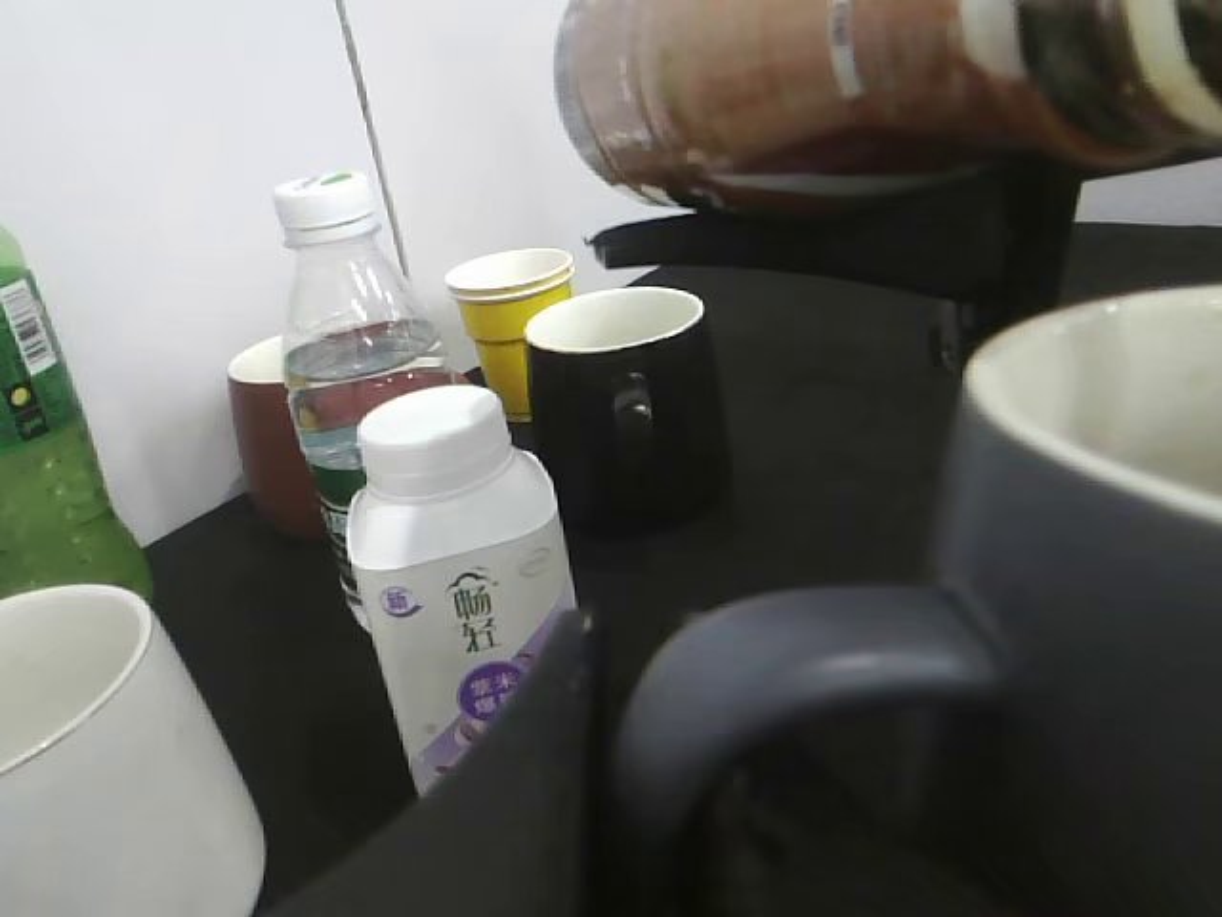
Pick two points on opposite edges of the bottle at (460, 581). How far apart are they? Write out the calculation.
True size ≈ 5.2 cm
Endpoints: (368, 606), (565, 554)
Size in pixels = √((565 - 368)² + (606 - 554)²) = 204 px
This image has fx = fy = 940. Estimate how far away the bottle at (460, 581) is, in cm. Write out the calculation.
Distance = focal length × true size / size in pixels = 940 × 5.2 / 204 = 24.0 cm
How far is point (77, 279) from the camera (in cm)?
41.8
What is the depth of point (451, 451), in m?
0.239
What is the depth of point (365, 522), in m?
0.245
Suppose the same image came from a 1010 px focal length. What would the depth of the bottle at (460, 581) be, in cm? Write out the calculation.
Distance = focal length × true size / size in pixels = 1010 × 5.2 / 204 = 25.7 cm
